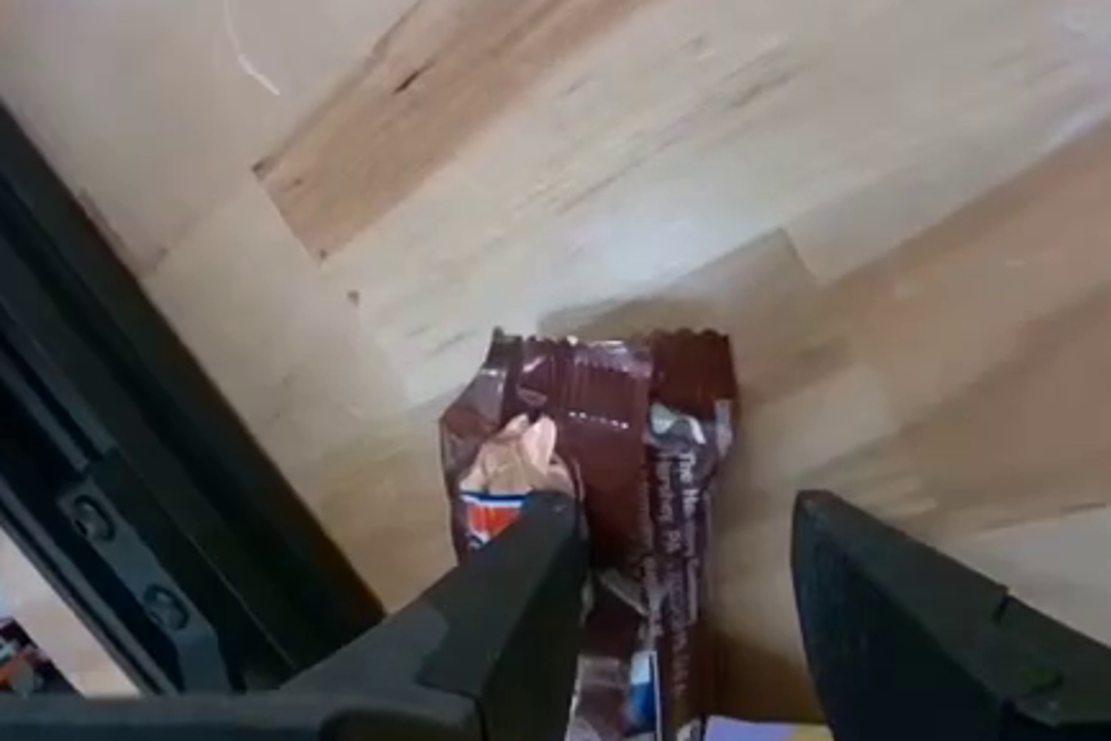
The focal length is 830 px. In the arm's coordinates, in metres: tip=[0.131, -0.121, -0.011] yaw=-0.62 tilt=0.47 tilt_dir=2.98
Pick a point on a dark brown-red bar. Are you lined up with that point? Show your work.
Dark brown-red bar: at (622, 460)
Spot straight below the gripper: (692, 523)
Error right in the image ≈ -0.007 m
Error up in the image ≈ 0.013 m
Image right, in the arm's axes = (cos(yaw), sin(yaw)) = (cos(-0.62), sin(-0.62)) = (0.814, -0.581)
Image up, in the arm's axes = (-sin(yaw), cos(yaw)) = (0.581, 0.814)
Move = error right × image right + error up × image up = -0.007 × (0.814, -0.581) + 0.013 × (0.581, 0.814) = (0.002, 0.015) m
Goal = tip + move = (0.131, -0.121) + (0.002, 0.015) = (0.133, -0.106) m
Distance to move = √(0.002² + 0.015²) = 0.015 m
Lined up (within 0.02 m)? 0.015 < 0.02, so yes
